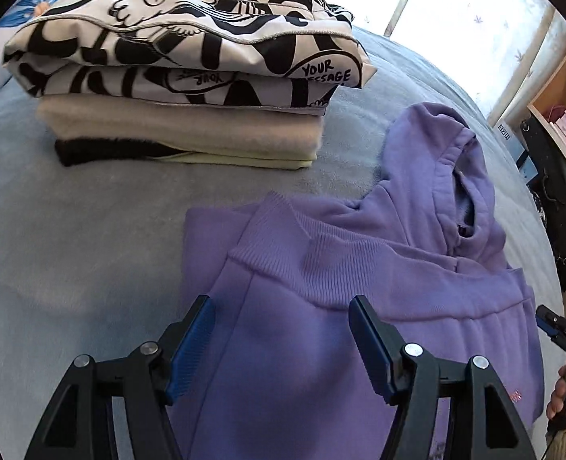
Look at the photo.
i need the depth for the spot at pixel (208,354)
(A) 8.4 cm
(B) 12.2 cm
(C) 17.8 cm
(B) 12.2 cm
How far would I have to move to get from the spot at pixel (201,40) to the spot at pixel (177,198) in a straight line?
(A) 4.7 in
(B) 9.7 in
(A) 4.7 in
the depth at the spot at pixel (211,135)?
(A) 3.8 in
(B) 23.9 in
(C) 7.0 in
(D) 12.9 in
(C) 7.0 in
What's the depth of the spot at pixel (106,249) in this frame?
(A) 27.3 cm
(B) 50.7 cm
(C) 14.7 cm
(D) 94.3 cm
(C) 14.7 cm
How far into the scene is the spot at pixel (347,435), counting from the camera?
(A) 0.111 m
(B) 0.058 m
(A) 0.111 m
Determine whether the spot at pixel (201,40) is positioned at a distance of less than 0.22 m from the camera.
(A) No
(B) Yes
(B) Yes
